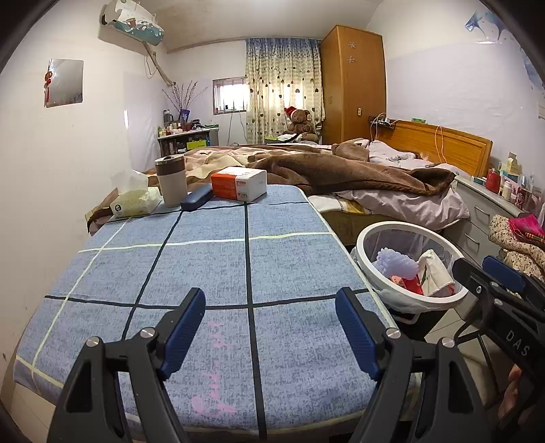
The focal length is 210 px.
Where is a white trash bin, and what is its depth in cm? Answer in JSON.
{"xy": [407, 239], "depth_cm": 39.6}
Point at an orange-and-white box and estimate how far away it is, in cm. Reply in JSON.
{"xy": [235, 183], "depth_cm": 51.9}
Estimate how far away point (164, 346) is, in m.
0.064
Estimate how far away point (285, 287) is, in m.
0.271
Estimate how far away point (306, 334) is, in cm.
20.7
